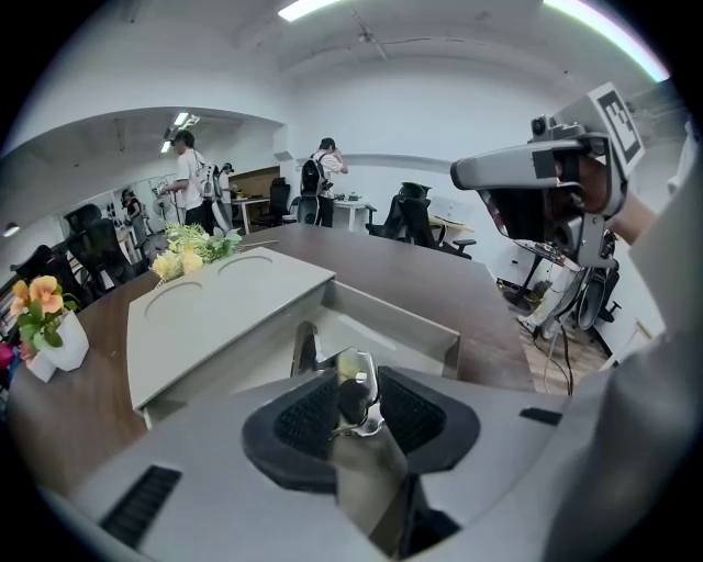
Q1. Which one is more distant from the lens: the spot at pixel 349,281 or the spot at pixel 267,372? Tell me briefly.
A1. That's the spot at pixel 349,281.

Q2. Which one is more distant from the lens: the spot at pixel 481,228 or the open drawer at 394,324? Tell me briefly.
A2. That's the spot at pixel 481,228.

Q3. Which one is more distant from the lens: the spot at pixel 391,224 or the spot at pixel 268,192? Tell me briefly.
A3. That's the spot at pixel 268,192.

